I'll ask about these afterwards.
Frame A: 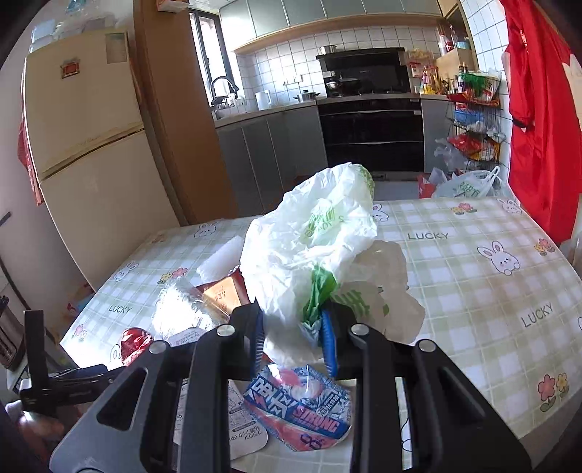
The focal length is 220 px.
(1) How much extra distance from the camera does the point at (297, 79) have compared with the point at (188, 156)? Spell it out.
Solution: One hundred twenty-six centimetres
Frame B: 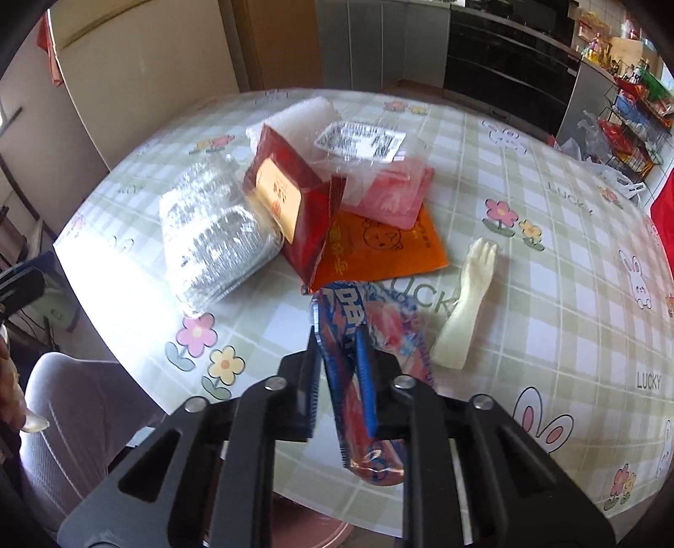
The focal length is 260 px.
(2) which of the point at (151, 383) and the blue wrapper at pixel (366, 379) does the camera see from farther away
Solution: The point at (151, 383)
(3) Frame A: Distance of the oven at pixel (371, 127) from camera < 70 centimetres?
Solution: No
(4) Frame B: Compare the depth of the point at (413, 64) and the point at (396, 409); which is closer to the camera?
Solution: The point at (396, 409)
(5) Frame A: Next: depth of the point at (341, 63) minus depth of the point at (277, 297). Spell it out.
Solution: One hundred sixty-four centimetres
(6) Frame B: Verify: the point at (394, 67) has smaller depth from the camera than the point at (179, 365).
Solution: No
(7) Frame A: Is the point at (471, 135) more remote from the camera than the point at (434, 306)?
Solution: Yes
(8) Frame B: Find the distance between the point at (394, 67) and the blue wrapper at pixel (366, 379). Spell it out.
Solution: One hundred ninety-nine centimetres
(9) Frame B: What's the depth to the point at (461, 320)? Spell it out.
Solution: Seventeen centimetres
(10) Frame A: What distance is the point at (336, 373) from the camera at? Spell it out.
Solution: Seven centimetres
